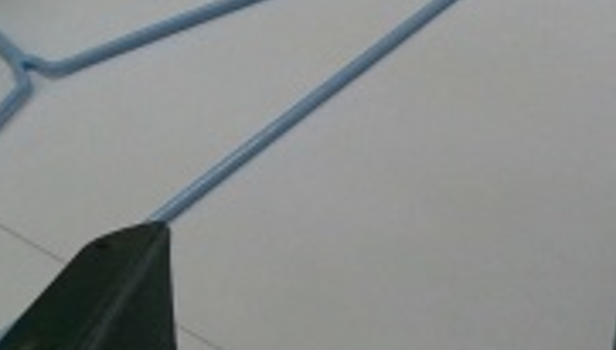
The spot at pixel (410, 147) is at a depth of 22.7 centimeters.
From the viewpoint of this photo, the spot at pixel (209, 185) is 23.3 centimeters away.
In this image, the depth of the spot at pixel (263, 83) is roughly 26.4 centimeters.
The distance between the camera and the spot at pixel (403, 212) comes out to 21.0 centimeters.
